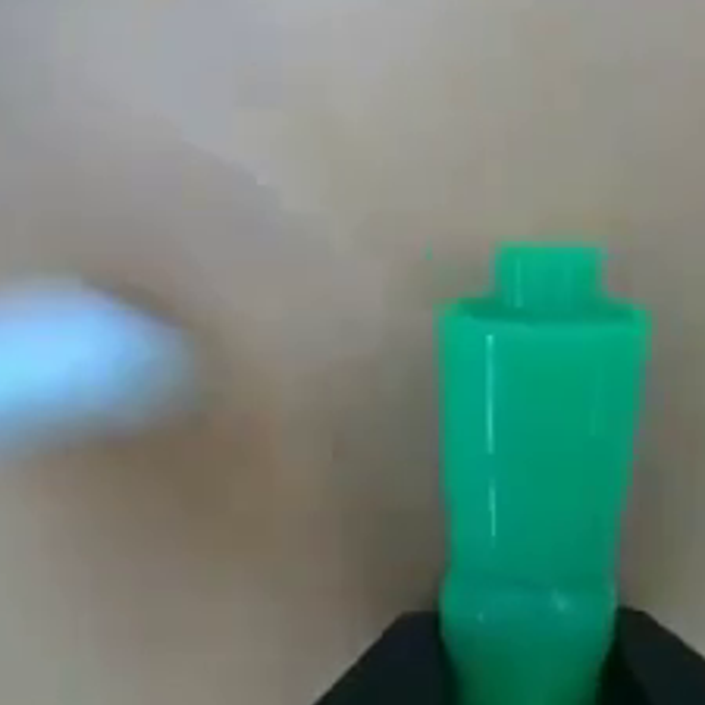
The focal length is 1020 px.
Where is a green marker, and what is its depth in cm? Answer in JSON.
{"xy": [537, 408], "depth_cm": 8.0}
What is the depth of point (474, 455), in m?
0.082
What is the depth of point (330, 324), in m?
0.097
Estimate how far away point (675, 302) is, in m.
0.094
